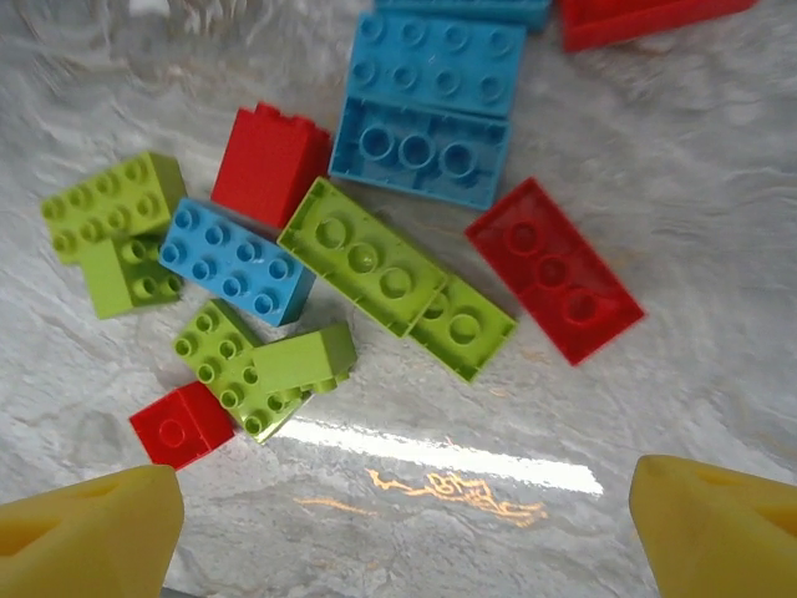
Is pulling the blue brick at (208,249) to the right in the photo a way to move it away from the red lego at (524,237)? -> No
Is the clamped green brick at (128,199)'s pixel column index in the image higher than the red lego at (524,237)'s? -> No
